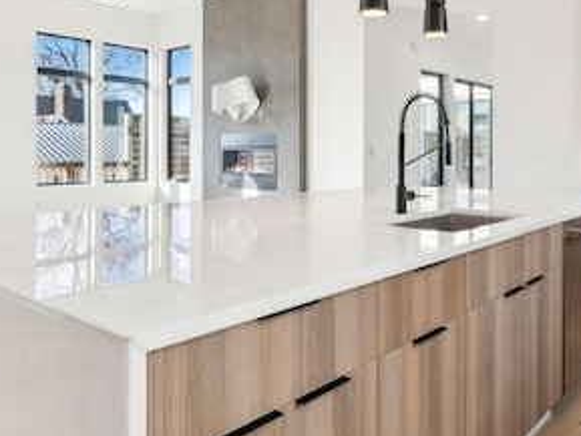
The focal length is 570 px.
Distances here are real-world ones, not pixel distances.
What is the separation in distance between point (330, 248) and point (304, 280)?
348mm

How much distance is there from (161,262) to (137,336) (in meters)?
0.49

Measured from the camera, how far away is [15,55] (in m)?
7.57

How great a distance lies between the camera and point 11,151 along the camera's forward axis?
767cm

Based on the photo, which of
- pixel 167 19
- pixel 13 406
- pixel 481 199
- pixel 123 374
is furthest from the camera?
pixel 167 19

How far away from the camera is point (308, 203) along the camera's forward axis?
2.47 metres

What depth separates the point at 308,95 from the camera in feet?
21.4

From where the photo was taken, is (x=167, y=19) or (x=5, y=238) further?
(x=167, y=19)

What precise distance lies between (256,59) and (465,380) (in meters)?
5.98

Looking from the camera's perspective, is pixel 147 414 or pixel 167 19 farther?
pixel 167 19

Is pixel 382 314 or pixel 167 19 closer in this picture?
pixel 382 314

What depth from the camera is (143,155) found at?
918cm

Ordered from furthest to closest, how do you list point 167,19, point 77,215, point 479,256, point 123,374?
point 167,19
point 77,215
point 479,256
point 123,374

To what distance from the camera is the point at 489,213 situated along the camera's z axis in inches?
86.4

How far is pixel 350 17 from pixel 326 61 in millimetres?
557

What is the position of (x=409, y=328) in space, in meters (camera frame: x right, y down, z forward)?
(0.28, 0.25, 1.33)

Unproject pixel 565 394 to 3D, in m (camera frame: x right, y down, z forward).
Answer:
(1.14, 0.72, 2.33)

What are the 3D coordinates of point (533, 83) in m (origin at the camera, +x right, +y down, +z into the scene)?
(2.08, -1.15, 4.61)

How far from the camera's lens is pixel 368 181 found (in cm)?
617

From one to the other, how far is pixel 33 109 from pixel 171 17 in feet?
7.96

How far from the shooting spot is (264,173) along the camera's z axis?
23.3ft

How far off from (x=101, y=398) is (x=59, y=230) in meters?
0.97

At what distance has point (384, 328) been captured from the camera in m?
1.26
